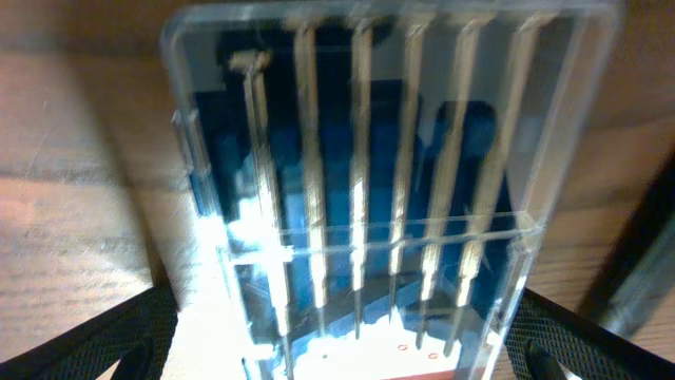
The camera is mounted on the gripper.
Question: What is the two-direction offset between the gripper axis and the screwdriver located at x=249, y=61? Tell me briefly.
Answer: Adjust 0.016 m left and 0.066 m up.

